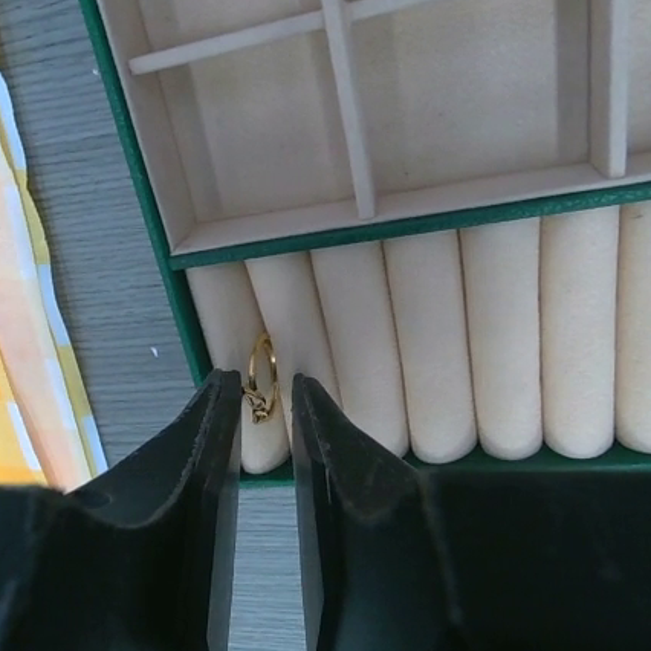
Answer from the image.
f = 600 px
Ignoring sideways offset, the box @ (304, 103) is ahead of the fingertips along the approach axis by 47 mm.
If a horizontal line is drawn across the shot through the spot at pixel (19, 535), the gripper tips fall above it.
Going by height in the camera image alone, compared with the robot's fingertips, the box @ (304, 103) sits higher.
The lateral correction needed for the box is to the right.
